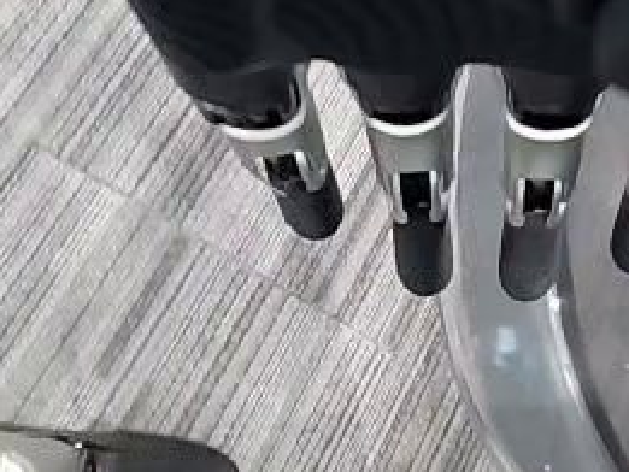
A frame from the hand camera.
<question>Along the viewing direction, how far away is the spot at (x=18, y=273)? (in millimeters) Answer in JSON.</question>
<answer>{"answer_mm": 567}</answer>
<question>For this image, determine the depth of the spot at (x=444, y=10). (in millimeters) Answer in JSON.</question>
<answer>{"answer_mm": 81}</answer>
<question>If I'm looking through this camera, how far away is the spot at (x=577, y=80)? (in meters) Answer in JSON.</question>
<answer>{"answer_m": 0.093}</answer>
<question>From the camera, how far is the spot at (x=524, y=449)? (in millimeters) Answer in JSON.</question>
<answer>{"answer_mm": 283}</answer>
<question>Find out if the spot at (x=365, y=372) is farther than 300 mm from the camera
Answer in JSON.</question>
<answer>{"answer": true}</answer>
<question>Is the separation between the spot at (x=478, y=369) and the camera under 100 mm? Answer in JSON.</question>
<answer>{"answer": false}</answer>
